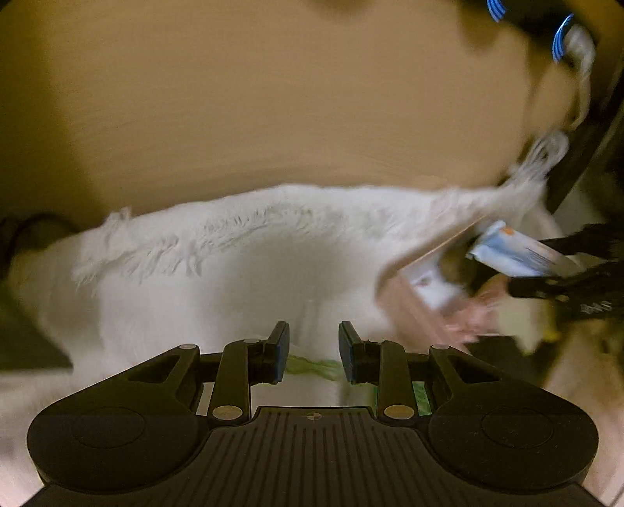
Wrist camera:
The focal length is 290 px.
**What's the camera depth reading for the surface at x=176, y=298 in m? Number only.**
0.222

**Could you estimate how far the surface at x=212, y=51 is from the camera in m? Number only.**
0.151

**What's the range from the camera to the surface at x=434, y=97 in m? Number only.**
0.237

